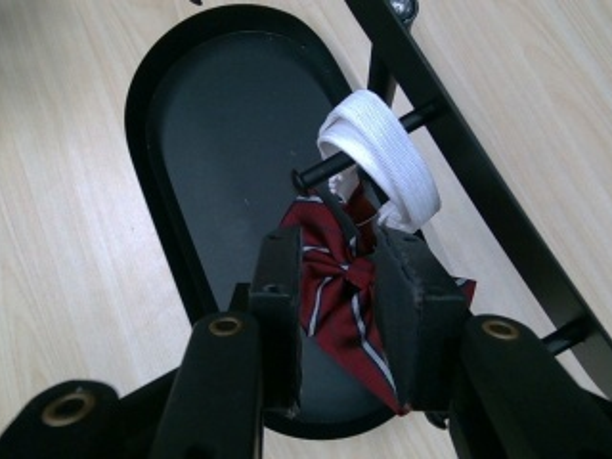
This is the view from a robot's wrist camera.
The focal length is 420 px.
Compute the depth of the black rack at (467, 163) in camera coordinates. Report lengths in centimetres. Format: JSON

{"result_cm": 10.7}

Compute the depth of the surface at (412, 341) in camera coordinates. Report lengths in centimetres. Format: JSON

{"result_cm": 7.4}

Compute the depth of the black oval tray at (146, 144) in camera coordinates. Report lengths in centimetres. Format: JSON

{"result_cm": 30.9}

